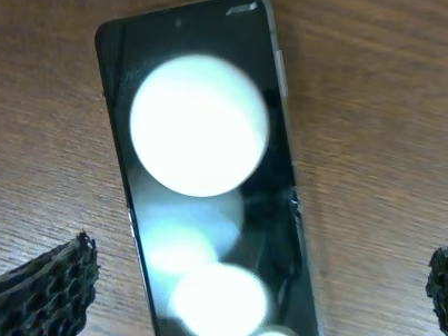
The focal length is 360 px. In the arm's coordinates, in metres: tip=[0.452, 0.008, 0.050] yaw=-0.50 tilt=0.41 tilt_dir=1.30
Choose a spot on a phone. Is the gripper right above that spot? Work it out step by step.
Phone: pixel (189, 57)
Going straight down, the gripper lands at: (280, 214)
Offset right in the picture ≈ -0.036 m
Offset up in the picture ≈ 0.062 m
Picture right, in the arm's axes = (cos(yaw), sin(yaw)) = (cos(-0.50), sin(-0.50)) = (0.878, -0.479)
Picture up, in the arm's axes = (-sin(yaw), cos(yaw)) = (0.479, 0.878)
Move = offset right × picture right + offset up × picture up = -0.036 × (0.878, -0.479) + 0.062 × (0.479, 0.878) = (-0.002, 0.072) m
Goal = tip + move = (0.452, 0.008) + (-0.002, 0.072) = (0.450, 0.080) m
Length of the move = √((-0.002)² + 0.072²) = 0.072 m
Lined up (within 0.02 m)? 0.072 ≥ 0.02, so no
